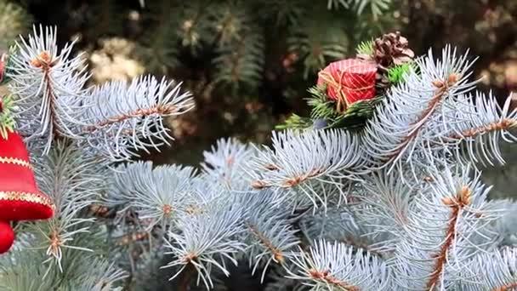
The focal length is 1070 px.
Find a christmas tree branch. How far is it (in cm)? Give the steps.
Pixel: (133, 116)
Edge pixels: (86, 128), (176, 106)
Span in pixels = sqrt((176 - 86)**2 + (128 - 106)**2) = 93 px
Real span ~ 5.1 cm
Distance = focal length * real span / span in pixels = 1070 * 5.1 / 93 = 58.7 cm
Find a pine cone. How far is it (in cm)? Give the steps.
Pixel: (389, 51)
Edge pixels: (360, 58), (407, 46)
Span in pixels = sqrt((407 - 360)**2 + (58 - 46)**2) = 49 px
Real span ~ 2.8 cm
Distance = focal length * real span / span in pixels = 1070 * 2.8 / 49 = 61.1 cm
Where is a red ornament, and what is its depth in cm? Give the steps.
Pixel: (349, 81)
Edge pixels: (318, 84), (375, 77)
Span in pixels = sqrt((375 - 318)**2 + (84 - 77)**2) = 57 px
Real span ~ 3.2 cm
Distance = focal length * real span / span in pixels = 1070 * 3.2 / 57 = 60.1 cm
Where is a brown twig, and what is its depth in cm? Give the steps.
Pixel: (425, 113)
Edge pixels: (388, 162), (455, 73)
Span in pixels = sqrt((455 - 388)**2 + (162 - 73)**2) = 111 px
Real span ~ 5.6 cm
Distance = focal length * real span / span in pixels = 1070 * 5.6 / 111 = 54.0 cm
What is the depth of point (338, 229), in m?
0.676
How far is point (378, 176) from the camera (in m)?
0.597
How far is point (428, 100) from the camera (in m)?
0.545
